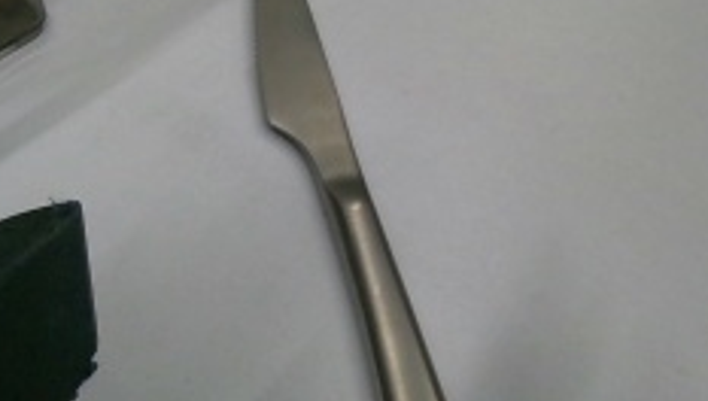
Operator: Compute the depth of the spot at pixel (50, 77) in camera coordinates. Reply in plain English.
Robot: It's roughly 18.4 cm from the lens.
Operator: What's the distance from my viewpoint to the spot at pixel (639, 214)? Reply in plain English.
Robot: It's roughly 17.9 cm from the lens.
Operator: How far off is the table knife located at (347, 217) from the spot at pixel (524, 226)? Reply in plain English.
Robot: ~4.7 cm
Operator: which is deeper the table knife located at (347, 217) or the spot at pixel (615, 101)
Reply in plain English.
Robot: The spot at pixel (615, 101) is the farther one.
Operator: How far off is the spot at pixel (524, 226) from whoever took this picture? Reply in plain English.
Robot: It's 17.2 cm away.
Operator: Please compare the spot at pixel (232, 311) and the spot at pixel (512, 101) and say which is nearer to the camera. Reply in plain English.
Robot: The spot at pixel (232, 311) is in front.
